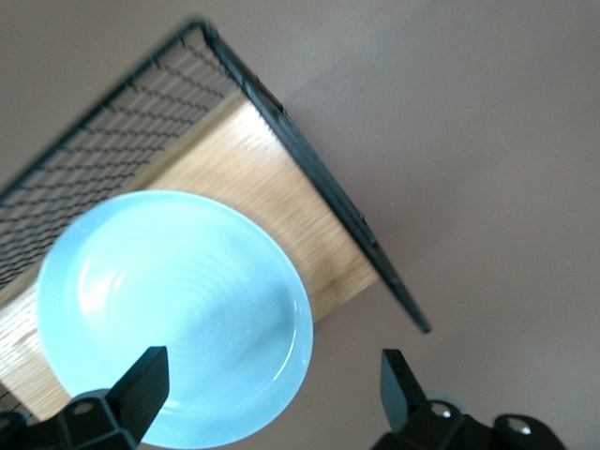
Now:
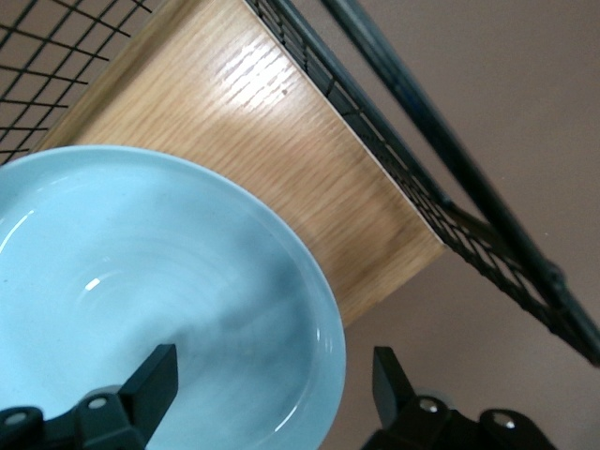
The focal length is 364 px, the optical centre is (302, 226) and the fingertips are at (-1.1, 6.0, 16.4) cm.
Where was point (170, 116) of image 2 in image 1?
[212, 173]
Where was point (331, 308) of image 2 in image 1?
[305, 305]
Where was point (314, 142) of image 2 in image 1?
[301, 197]
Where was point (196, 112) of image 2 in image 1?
[229, 171]
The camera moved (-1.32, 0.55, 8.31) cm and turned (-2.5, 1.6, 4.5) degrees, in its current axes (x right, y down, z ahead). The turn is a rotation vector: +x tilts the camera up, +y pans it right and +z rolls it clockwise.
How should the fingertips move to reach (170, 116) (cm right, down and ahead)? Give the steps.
Match in image 1: (212, 173)
Lens distortion: small
Corrected for the turn = (212, 173) rotated by (2.5, -1.6, -4.5) degrees = (196, 164)
Parallax in y = 164 - 116 = 48 px
Pixels from centre = 164 - 226 = -62 px
Depth = (focal length · move down - pixels from centre · move ahead) / parallax = (364 · 0.55 - (-62) · 8.31) / 48 = (200.2 - (-515.22)) / 48 = 715.42 / 48 = 14.9 cm
Right of the camera = (x - centre x) · depth / focal length = (170 - 302) · 14.9 / 364 = -5.4 cm
Down from the camera = (y - centre y) · depth / focal length = (116 - 226) · 14.9 / 364 = -4.5 cm
From the fingertips = (right, down, depth) - fingertips = (-5.4, -4.5, 14.9) - (-1.1, 6.0, 16.4) = (-4.3, -10.5, -1.5) cm
Between the fingers? no
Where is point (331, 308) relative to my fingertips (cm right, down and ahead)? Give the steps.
Match in image 1: (305, 305)
Lens distortion: small
Corrected for the turn = (305, 305) rotated by (2.5, -1.6, -4.5) degrees = (300, 288)
Parallax in x = 300 - 331 = -31 px
Pixels from centre = 300 - 302 = -2 px
Depth = (focal length · move right - pixels from centre · move ahead) / parallax = (364 · (-1.32) - (-2) · 8.31) / (-31) = (-480.48 - (-16.62)) / (-31) = -463.86 / (-31) = 15.0 cm
Right of the camera = (x - centre x) · depth / focal length = (331 - 302) · 15.0 / 364 = 1.2 cm
Down from the camera = (y - centre y) · depth / focal length = (308 - 226) · 15.0 / 364 = 3.4 cm
From the fingertips = (right, down, depth) - fingertips = (1.2, 3.4, 15.0) - (-1.1, 6.0, 16.4) = (2.3, -2.6, -1.4) cm
Between the fingers? no
